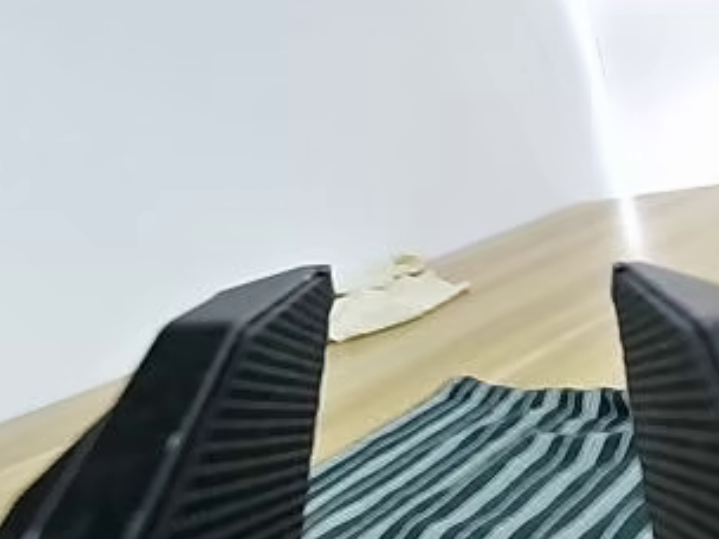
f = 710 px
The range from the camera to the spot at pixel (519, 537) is 0.301 m.
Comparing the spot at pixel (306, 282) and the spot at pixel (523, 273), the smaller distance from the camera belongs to the spot at pixel (306, 282).
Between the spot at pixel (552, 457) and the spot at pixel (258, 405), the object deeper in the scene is the spot at pixel (552, 457).
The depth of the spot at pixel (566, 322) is 0.542 m.
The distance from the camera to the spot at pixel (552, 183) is 0.978 m.
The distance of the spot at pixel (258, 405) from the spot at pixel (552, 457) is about 0.303 m.
